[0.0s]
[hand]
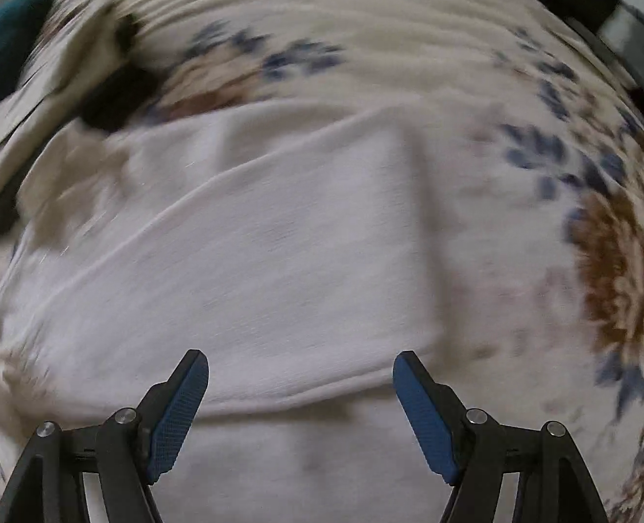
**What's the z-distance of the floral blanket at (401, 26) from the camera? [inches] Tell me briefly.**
Close to 9 in.

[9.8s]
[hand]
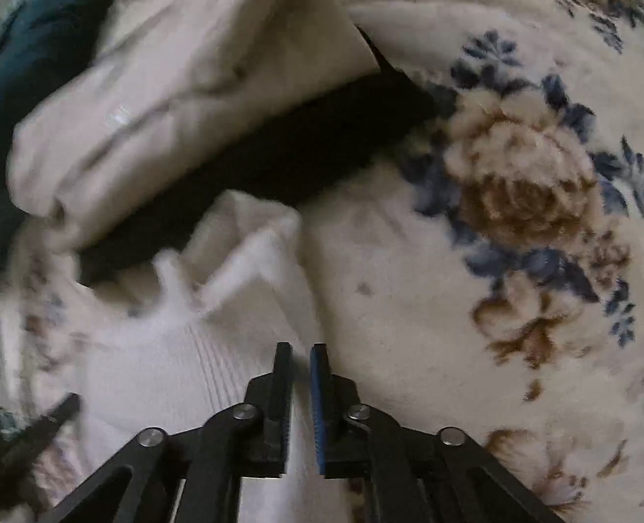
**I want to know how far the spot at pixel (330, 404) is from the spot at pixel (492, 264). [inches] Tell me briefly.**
5 in

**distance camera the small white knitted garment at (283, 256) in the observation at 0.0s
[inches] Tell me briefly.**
Approximately 7 in.

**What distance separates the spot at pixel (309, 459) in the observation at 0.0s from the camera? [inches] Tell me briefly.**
That's 6 in.

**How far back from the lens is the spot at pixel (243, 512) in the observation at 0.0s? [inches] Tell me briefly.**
6 in from the camera.

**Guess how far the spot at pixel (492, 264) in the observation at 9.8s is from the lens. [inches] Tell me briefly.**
It's about 6 in away.

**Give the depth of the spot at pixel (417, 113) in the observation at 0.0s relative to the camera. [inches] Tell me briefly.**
Roughly 8 in from the viewpoint.

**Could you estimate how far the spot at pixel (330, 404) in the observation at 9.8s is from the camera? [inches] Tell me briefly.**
Roughly 3 in.

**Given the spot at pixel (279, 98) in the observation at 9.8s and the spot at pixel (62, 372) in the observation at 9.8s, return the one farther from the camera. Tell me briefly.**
The farther one is the spot at pixel (62, 372) in the observation at 9.8s.

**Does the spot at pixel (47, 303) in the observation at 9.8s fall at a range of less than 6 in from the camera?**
no

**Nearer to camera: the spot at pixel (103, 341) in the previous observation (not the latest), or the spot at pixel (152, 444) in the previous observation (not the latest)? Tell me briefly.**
The spot at pixel (152, 444) in the previous observation (not the latest) is the nearer one.

